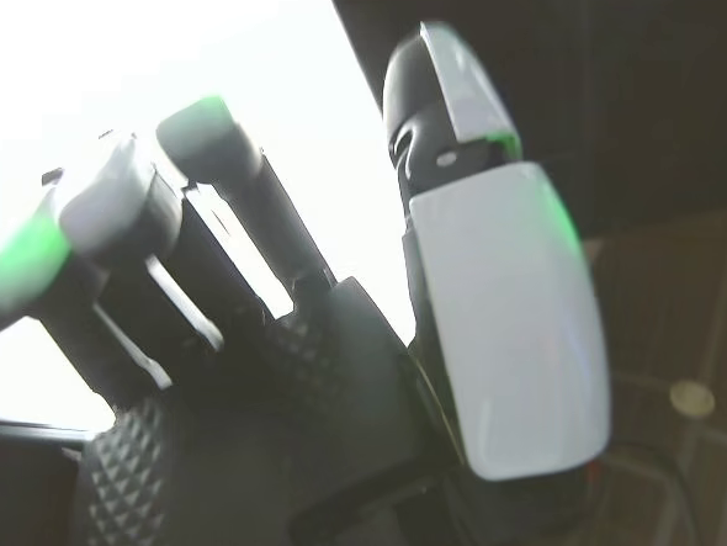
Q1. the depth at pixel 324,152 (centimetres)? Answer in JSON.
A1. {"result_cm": 51.8}

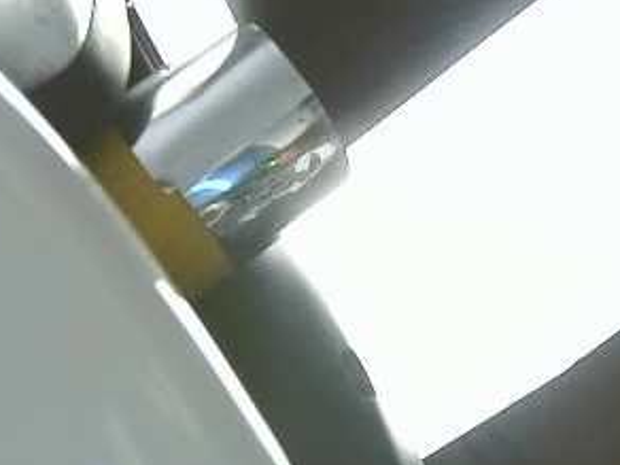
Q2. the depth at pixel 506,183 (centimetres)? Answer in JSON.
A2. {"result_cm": 52.8}

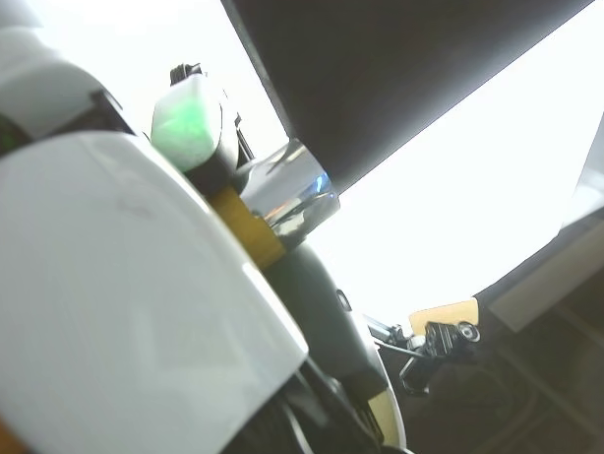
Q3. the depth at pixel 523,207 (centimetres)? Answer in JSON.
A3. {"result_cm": 51.0}

